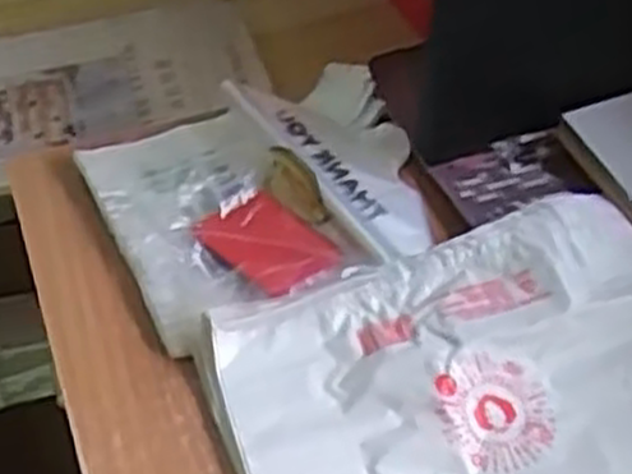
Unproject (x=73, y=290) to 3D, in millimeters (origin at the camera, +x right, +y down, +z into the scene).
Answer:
(-161, 36, 661)

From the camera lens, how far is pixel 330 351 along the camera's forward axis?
1.976 ft

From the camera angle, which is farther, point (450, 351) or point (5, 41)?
point (5, 41)

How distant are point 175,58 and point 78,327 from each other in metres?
0.337

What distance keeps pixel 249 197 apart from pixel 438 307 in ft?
0.486

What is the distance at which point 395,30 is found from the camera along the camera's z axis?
3.121 ft

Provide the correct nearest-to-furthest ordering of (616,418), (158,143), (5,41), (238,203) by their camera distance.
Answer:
1. (616,418)
2. (238,203)
3. (158,143)
4. (5,41)

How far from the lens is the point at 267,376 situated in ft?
1.938

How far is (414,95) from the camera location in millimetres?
765

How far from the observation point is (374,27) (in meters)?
0.948

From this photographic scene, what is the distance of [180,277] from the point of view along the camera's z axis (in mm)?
627

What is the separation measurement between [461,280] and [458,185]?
0.337 ft

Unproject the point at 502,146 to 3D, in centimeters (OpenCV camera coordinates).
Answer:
(12.9, -6.3, 70.6)

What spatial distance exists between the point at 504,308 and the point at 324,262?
113 mm

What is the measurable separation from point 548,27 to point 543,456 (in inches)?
13.39

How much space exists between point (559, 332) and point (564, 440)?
6.6 centimetres

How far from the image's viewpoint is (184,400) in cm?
59.4

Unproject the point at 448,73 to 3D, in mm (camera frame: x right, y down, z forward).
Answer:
(99, -122, 761)

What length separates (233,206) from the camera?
0.662 m

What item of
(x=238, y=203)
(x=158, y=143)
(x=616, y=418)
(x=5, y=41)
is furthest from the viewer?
(x=5, y=41)

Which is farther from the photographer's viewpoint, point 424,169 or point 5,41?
point 5,41

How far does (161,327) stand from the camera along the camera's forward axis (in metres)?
0.618

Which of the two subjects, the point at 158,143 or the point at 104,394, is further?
the point at 158,143
